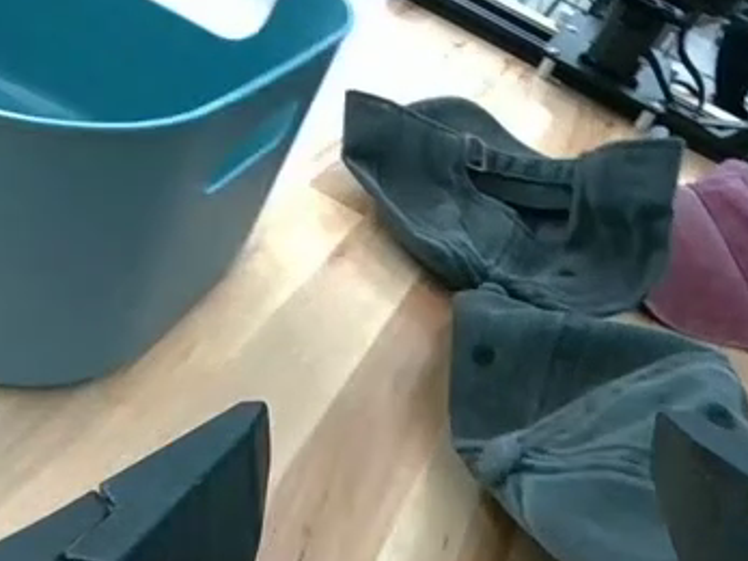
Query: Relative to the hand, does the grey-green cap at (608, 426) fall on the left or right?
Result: right
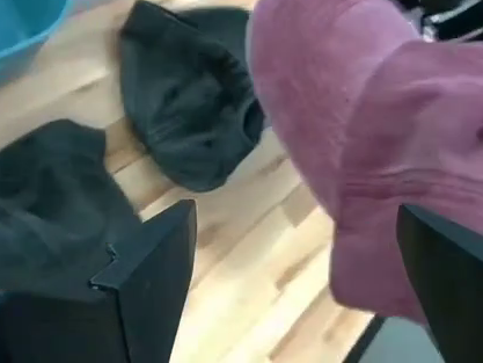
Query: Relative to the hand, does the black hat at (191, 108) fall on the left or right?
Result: left
